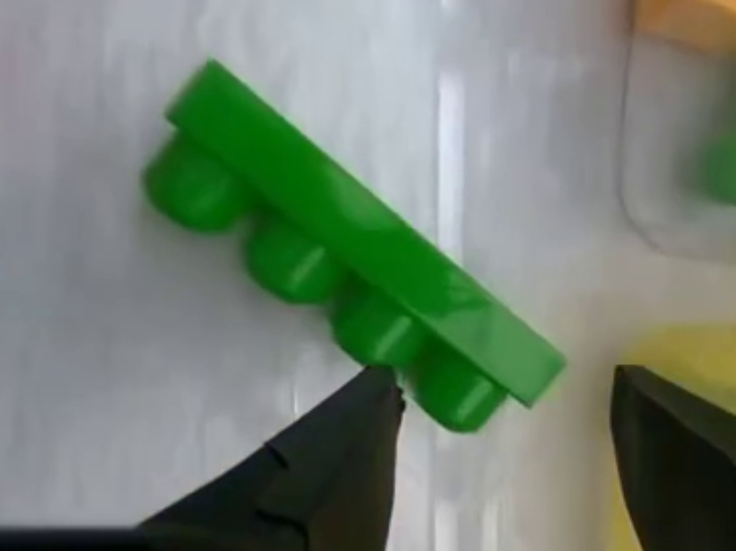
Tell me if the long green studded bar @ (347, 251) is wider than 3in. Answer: No
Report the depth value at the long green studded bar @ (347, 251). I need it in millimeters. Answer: I'd say 172mm.
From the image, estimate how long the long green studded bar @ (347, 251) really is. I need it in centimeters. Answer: I'd put the long green studded bar @ (347, 251) at 11.9cm.
